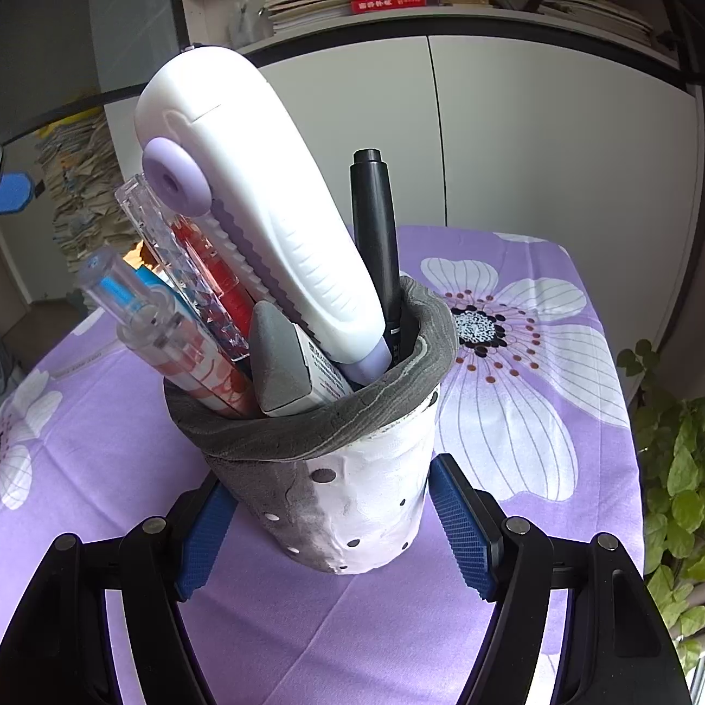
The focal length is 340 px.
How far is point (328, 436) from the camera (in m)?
0.055
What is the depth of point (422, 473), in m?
0.088
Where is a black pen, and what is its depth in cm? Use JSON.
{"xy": [375, 233], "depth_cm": 7.5}
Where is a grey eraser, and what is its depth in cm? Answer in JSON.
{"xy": [279, 363], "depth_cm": 5.4}
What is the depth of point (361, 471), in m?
0.070
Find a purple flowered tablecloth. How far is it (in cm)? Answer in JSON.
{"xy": [96, 461], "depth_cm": 18.0}
